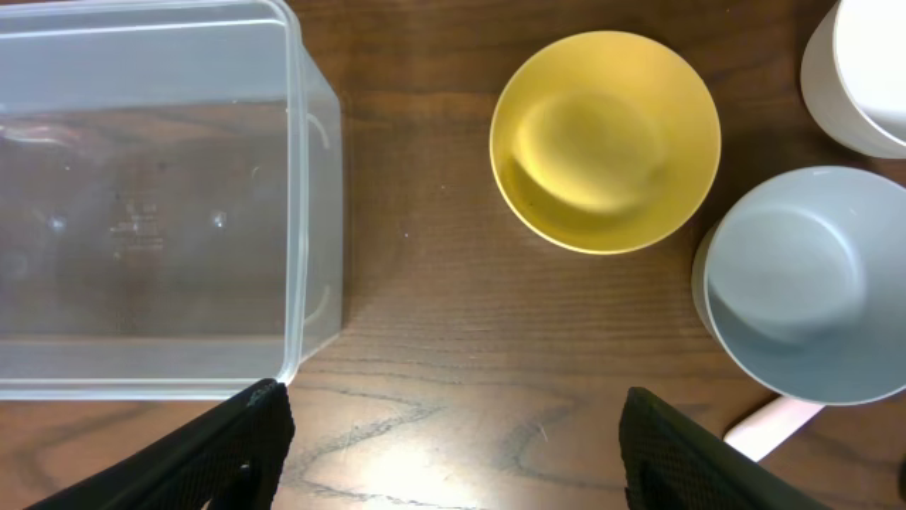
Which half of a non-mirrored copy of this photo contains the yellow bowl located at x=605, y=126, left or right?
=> right
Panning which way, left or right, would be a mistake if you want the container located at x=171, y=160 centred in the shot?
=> right
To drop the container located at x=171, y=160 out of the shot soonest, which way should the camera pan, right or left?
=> right
